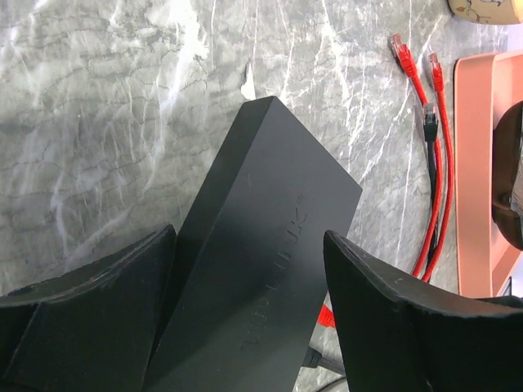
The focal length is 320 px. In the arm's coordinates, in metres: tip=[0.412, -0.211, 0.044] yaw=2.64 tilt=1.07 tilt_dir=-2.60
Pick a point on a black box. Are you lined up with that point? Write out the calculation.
Black box: pixel (249, 271)
Spot straight below the gripper: (246, 235)
Error right in the image ~ 0.002 m
Error up in the image ~ -0.017 m
Image right, in the arm's axes = (cos(yaw), sin(yaw)) = (cos(2.64), sin(2.64)) = (-0.877, 0.481)
Image up, in the arm's axes = (-sin(yaw), cos(yaw)) = (-0.481, -0.877)
Move = error right * image right + error up * image up = 0.002 * (-0.877, 0.481) + (-0.017) * (-0.481, -0.877) = (0.006, 0.016) m
Target = tip + move = (0.412, -0.211) + (0.006, 0.016) = (0.418, -0.195) m
Distance to move = sqrt(0.006**2 + 0.016**2) = 0.017 m
Lined up (within 0.02 m)? 0.017 < 0.02, so yes
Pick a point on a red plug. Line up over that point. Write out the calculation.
Red plug: pixel (325, 318)
Spot straight below the gripper: (246, 235)
Error right in the image ~ 0.093 m
Error up in the image ~ -0.070 m
Image right, in the arm's axes = (cos(yaw), sin(yaw)) = (cos(2.64), sin(2.64)) = (-0.877, 0.481)
Image up, in the arm's axes = (-sin(yaw), cos(yaw)) = (-0.481, -0.877)
Move = error right * image right + error up * image up = 0.093 * (-0.877, 0.481) + (-0.070) * (-0.481, -0.877) = (-0.048, 0.106) m
Target = tip + move = (0.412, -0.211) + (-0.048, 0.106) = (0.364, -0.105) m
Distance to move = sqrt((-0.048)**2 + 0.106**2) = 0.116 m
Lined up before moving (within 0.02 m)? 0.116 >= 0.02, so no
